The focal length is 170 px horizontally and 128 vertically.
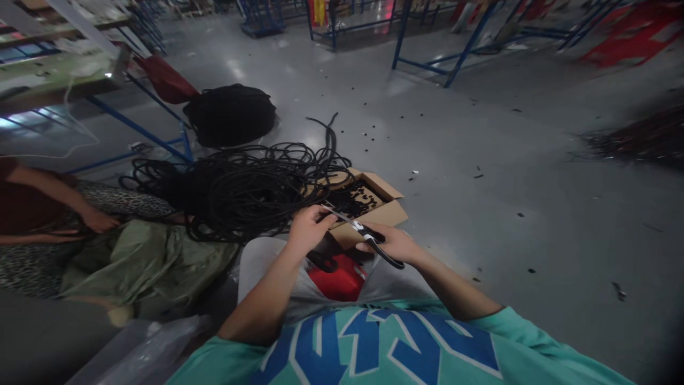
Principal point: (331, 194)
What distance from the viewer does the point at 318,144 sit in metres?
1.417

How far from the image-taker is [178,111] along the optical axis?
4.925 ft

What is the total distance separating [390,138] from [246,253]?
1456mm

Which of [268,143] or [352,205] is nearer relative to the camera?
[352,205]

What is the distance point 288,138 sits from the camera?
1489mm

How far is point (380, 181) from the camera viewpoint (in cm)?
105.8

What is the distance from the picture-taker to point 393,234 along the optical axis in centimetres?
29.4

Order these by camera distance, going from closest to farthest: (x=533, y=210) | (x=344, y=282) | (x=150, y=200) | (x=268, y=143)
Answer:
(x=344, y=282) → (x=150, y=200) → (x=533, y=210) → (x=268, y=143)

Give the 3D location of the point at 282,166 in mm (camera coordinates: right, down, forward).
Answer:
(-370, -285, 1280)

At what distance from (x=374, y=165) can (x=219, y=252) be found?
1263mm

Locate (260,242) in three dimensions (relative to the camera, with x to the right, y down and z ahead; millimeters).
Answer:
(-191, 170, 452)

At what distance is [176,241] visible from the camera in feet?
3.063

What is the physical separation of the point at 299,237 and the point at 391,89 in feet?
7.767

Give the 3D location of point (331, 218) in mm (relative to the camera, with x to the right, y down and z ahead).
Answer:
(-1, 54, 291)

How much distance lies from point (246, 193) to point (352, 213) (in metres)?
0.626

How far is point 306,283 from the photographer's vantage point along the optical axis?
1.321 feet

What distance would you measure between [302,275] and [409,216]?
83.1 cm

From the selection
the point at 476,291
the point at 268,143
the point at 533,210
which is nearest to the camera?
the point at 476,291

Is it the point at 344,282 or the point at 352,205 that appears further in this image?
the point at 352,205

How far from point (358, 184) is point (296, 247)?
35.73 inches

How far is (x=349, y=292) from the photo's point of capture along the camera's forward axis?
0.427 meters

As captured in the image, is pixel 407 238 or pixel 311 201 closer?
pixel 407 238

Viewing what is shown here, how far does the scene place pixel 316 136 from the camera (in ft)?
4.862
